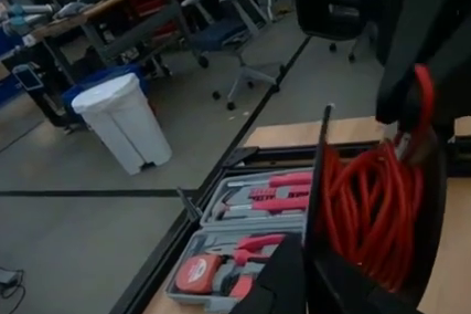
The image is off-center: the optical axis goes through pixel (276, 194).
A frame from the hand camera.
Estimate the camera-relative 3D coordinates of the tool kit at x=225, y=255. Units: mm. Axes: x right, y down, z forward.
-72, 87, 509
